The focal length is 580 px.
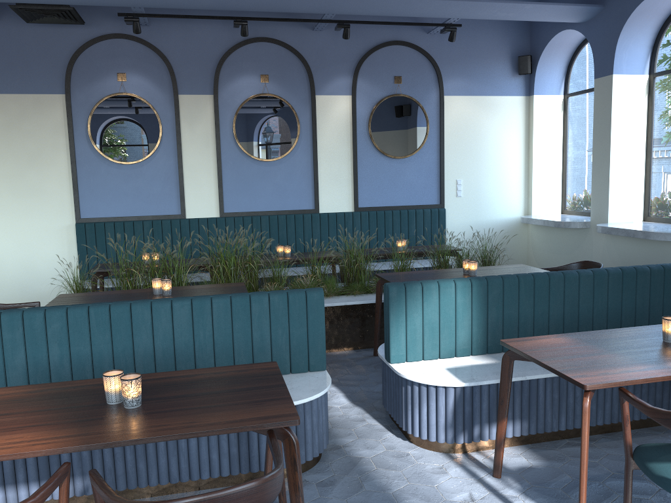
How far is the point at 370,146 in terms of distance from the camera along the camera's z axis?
307 inches

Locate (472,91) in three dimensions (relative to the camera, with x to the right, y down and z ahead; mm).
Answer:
(1894, -2211, 8019)

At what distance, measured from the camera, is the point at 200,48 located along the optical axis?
716cm

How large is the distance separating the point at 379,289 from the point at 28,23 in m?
5.18

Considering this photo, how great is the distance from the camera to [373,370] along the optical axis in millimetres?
4869

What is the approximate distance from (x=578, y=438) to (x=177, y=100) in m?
5.81

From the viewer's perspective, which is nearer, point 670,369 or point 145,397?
point 145,397

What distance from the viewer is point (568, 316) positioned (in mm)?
3848

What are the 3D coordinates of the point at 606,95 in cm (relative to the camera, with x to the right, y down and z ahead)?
(311, -179, 667)

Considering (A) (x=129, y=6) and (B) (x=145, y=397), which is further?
(A) (x=129, y=6)

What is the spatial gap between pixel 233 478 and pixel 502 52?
6.96m

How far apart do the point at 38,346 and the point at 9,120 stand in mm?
4736

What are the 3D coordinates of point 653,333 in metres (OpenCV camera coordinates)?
(1.67, 0.43, 3.05)

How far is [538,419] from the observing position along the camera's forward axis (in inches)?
135

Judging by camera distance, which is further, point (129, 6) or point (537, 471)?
point (129, 6)

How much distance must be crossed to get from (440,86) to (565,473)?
19.2 feet

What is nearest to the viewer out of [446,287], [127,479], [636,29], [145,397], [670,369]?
[145,397]

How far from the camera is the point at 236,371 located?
8.62ft

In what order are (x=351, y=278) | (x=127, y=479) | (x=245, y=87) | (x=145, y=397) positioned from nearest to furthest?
1. (x=145, y=397)
2. (x=127, y=479)
3. (x=351, y=278)
4. (x=245, y=87)

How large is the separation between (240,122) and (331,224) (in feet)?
5.74

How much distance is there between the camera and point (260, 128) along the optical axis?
7422mm

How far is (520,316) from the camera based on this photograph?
3.77 metres

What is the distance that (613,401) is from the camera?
3.53 m
